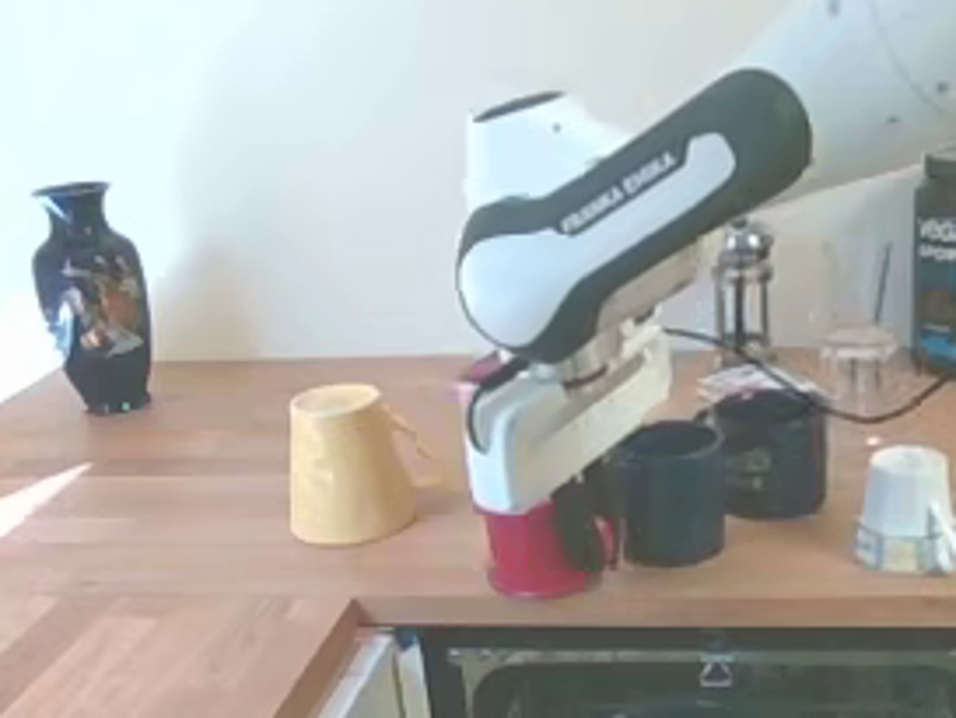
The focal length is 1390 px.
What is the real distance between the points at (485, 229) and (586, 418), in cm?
22.2
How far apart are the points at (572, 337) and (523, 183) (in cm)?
14.0
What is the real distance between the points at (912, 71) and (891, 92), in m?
0.013
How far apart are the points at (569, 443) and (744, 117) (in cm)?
34.5
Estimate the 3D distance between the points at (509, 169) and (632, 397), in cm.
21.3
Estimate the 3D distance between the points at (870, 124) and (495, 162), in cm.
29.0
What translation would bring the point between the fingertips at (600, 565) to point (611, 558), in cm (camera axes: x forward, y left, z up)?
-0.6, -0.8, 0.5
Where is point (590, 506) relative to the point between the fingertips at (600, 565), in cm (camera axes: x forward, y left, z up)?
-4.1, 0.8, 4.5
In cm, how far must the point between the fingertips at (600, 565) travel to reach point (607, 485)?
6.7
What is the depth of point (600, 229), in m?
0.742
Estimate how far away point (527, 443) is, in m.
0.940
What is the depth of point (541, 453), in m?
0.950
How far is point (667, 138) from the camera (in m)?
0.698
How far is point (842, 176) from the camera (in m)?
0.691
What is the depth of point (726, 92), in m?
0.674
